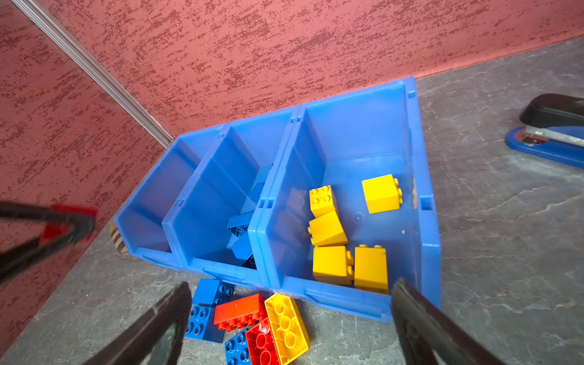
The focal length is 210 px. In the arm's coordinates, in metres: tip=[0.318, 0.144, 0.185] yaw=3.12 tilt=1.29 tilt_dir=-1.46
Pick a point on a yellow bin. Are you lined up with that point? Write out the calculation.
Yellow bin: pixel (423, 202)
Going straight down, the gripper lands at: (362, 353)
Offset right in the picture ≈ 0.086 m
Offset up in the picture ≈ 0.070 m
Picture right, in the arm's axes = (cos(yaw), sin(yaw)) = (cos(3.12), sin(3.12)) = (-1.000, 0.022)
Picture up, in the arm's axes = (-sin(yaw), cos(yaw)) = (-0.022, -1.000)
Move = offset right × picture right + offset up × picture up = 0.086 × (-1.000, 0.022) + 0.070 × (-0.022, -1.000) = (-0.088, -0.068) m
New position = tip + move = (0.318, 0.144) + (-0.088, -0.068) = (0.230, 0.076) m
Length of the move = √((-0.088)² + (-0.068)²) = 0.111 m
Lined up (within 0.02 m)? 0.111 ≥ 0.02, so no
